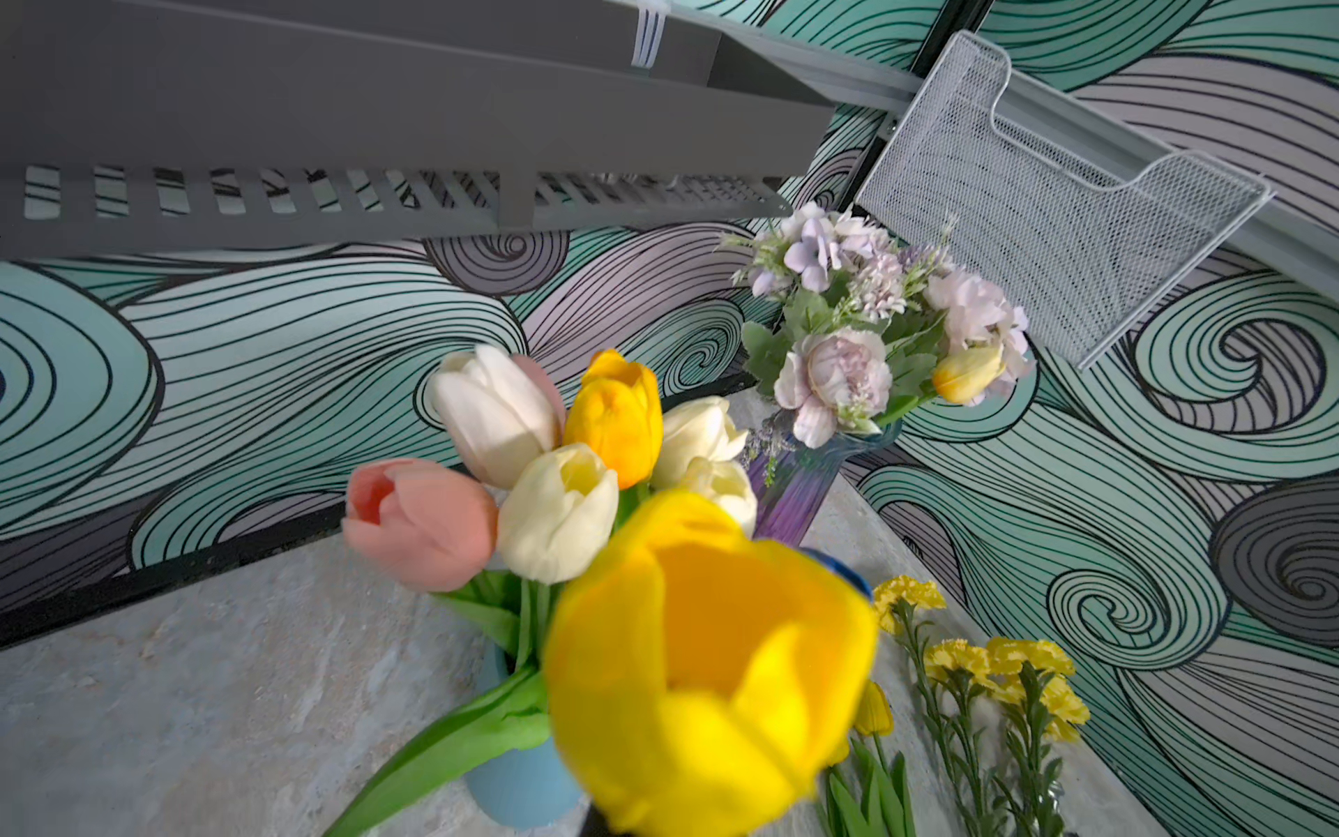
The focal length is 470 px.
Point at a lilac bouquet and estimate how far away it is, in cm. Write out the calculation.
Location: (899, 333)
Opposite edges: (745, 347), (981, 276)
Size in the image = √((981 − 745)² + (347 − 276)²) = 246 px
Real size ≈ 18.2 cm
Distance from the camera = focal length × real size ÷ size in the image = 470 × 18.2 ÷ 246 = 34.8 cm
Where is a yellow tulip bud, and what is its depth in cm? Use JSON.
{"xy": [964, 373], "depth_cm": 33.2}
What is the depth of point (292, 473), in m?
0.412
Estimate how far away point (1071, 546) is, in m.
0.529
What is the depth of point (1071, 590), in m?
0.540
